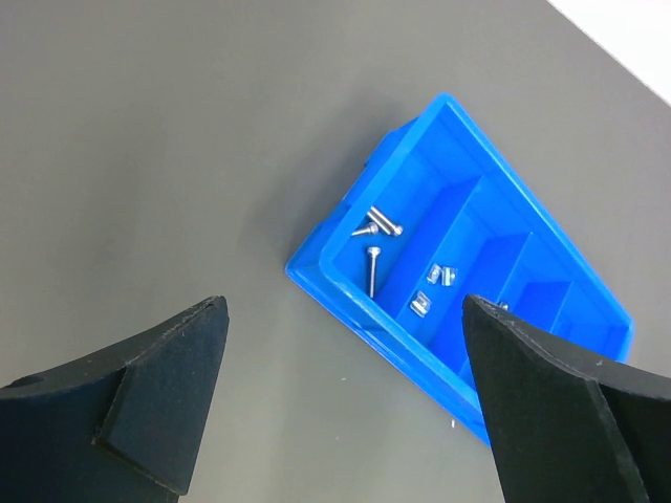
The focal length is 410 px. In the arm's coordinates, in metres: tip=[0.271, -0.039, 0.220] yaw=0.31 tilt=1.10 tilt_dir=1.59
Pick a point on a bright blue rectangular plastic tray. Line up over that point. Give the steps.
Bright blue rectangular plastic tray: at (436, 177)
Where the gripper would land: (222, 310)
Error right in the image ≈ 0.214 m
Error up in the image ≈ 0.140 m
Image right, in the arm's axes = (cos(yaw), sin(yaw)) = (cos(0.31), sin(0.31)) = (0.952, 0.305)
Image up, in the arm's axes = (-sin(yaw), cos(yaw)) = (-0.305, 0.952)
Move = error right × image right + error up × image up = 0.214 × (0.952, 0.305) + 0.140 × (-0.305, 0.952) = (0.161, 0.199) m
New position = tip + move = (0.271, -0.039) + (0.161, 0.199) = (0.432, 0.160) m
Length of the move = √(0.161² + 0.199²) = 0.256 m
Lined up before moving (within 0.02 m)? 0.256 ≥ 0.02, so no
